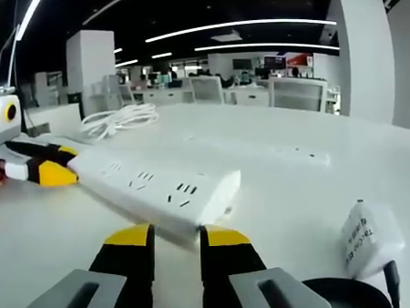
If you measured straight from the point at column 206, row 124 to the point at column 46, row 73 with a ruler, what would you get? 18.6 ft
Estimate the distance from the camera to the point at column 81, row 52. 11.2 ft
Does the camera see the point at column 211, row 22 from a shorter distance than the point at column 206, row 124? no
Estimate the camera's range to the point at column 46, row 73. 11.8 ft
